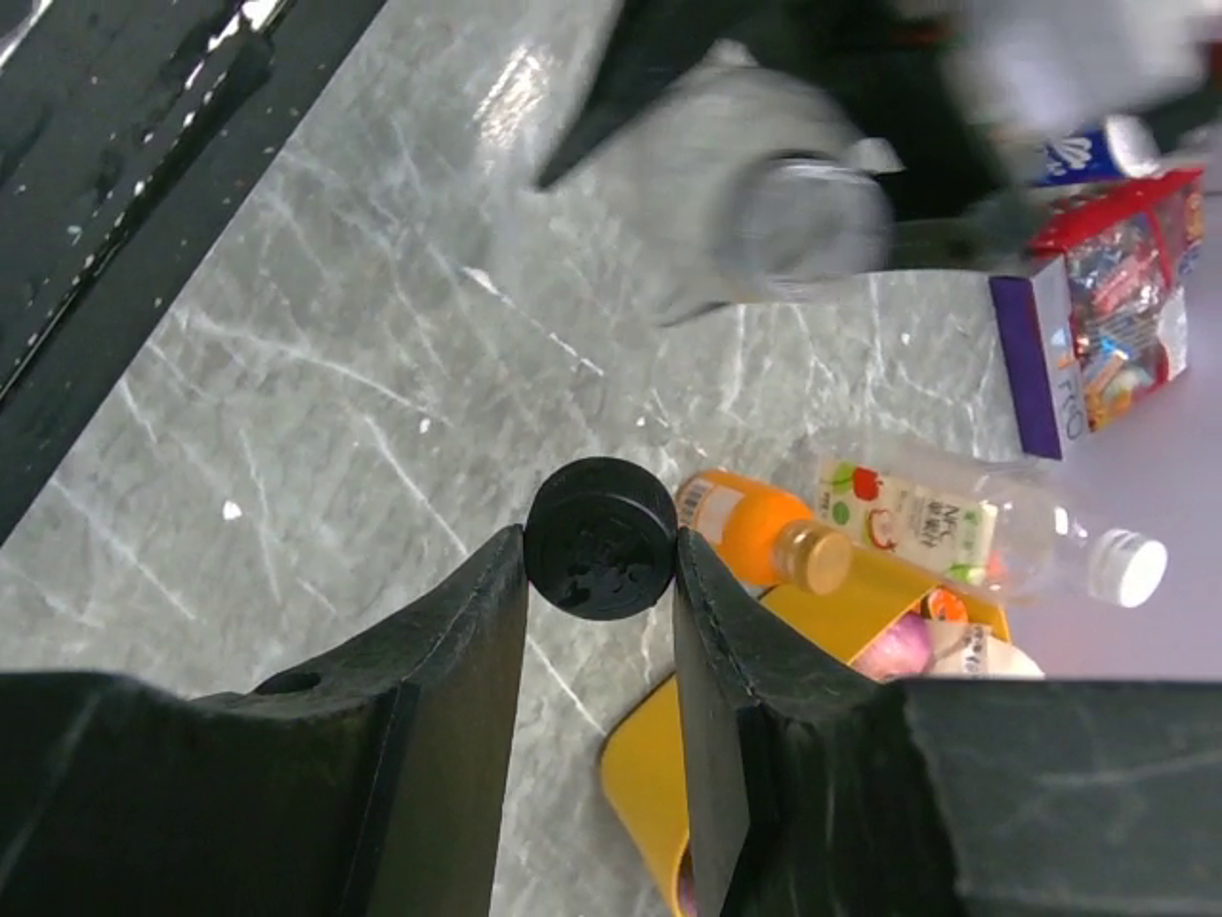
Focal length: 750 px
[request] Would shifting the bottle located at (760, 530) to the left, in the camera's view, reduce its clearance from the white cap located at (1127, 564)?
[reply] no
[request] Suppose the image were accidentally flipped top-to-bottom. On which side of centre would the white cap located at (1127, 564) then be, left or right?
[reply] right
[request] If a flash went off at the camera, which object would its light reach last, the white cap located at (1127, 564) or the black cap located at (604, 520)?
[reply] the white cap
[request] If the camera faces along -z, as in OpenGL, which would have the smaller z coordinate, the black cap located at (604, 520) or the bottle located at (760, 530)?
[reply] the bottle
